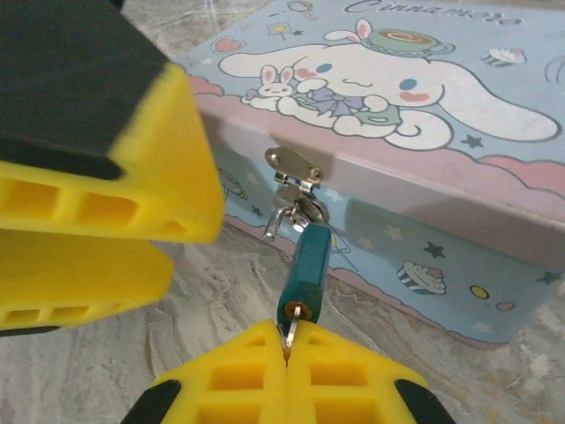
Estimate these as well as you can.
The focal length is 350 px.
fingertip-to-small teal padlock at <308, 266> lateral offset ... right by 0.6 cm
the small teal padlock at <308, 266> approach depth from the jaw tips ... 1.4 cm
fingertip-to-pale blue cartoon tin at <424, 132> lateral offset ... right by 3.9 cm
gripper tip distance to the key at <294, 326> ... 0.9 cm
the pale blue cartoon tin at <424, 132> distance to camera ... 9.9 cm
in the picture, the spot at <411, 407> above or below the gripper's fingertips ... below
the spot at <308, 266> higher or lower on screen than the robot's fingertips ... higher
